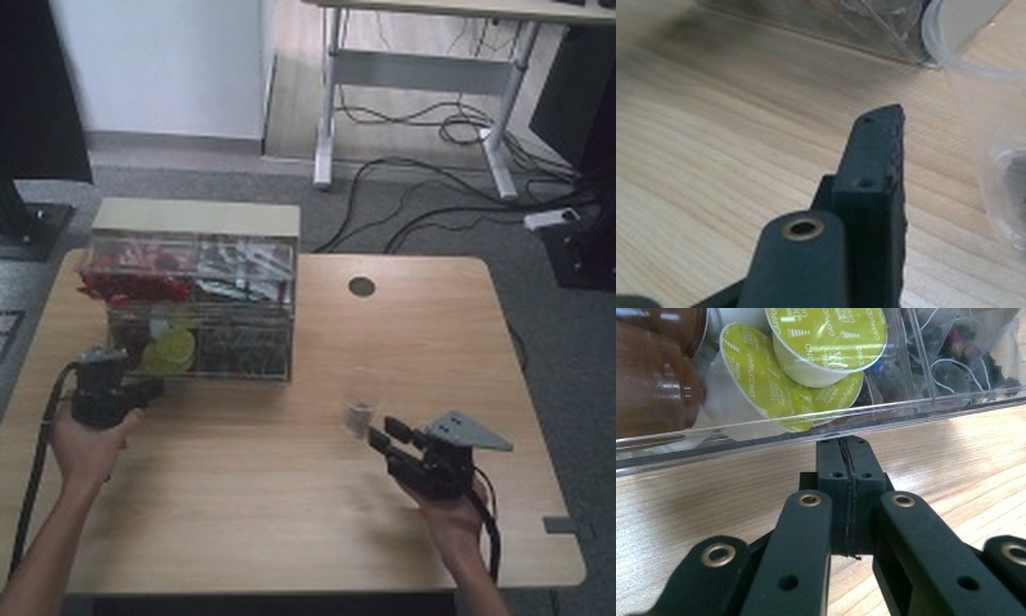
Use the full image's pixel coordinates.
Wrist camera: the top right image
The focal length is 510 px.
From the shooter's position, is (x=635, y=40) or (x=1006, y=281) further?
(x=635, y=40)

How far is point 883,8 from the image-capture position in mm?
252

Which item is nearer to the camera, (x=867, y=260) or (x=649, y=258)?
(x=867, y=260)

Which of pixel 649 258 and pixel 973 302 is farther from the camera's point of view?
pixel 649 258

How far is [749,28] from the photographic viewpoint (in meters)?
0.394

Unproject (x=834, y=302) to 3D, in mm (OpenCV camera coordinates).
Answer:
(2, 17, 60)

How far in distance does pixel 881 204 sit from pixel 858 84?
229mm

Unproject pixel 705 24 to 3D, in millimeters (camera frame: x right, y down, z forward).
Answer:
(-89, -104, 420)

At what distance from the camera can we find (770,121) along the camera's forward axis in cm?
29.9

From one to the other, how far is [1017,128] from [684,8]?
38.3cm

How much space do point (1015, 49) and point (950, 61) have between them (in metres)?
0.067

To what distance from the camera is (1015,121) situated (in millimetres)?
135

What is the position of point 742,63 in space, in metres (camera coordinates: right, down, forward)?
(-0.051, -0.062, 0.357)

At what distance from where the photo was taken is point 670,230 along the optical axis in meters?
0.260

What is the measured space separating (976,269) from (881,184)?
0.423 feet

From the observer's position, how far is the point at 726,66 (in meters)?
0.362

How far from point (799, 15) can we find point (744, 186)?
119 mm

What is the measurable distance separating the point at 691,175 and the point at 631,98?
0.356 ft

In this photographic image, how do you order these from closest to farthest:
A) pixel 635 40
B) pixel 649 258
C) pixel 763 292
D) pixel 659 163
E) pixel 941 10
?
pixel 763 292 → pixel 941 10 → pixel 649 258 → pixel 659 163 → pixel 635 40

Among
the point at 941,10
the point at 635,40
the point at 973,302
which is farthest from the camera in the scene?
the point at 635,40

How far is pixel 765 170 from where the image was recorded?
26.9 cm

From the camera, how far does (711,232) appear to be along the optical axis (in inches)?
9.84

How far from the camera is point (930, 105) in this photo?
265mm
